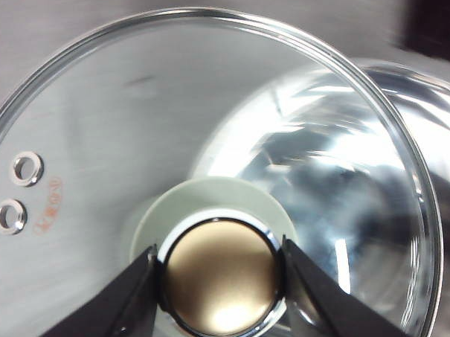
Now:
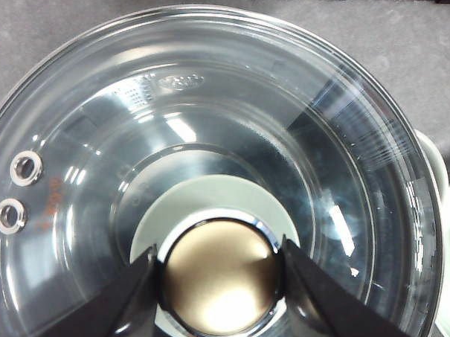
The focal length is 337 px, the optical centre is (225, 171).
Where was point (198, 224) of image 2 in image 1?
moved
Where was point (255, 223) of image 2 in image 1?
moved
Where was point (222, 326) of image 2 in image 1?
moved
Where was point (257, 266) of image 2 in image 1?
moved
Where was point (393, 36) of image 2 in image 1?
out of view
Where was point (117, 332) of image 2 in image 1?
on the gripper
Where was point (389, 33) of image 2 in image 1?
out of view
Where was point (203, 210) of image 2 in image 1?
moved
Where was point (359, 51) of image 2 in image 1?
out of view
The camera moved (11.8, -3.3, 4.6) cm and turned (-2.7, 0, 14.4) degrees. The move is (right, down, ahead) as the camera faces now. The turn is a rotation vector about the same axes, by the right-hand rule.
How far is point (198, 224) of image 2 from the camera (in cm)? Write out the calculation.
Match in image 1: it moved, so can't triangulate
Depth by eye ~ 10.5 cm
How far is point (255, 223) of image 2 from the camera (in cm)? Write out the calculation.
Match in image 1: it moved, so can't triangulate
Depth by eye ~ 10.7 cm
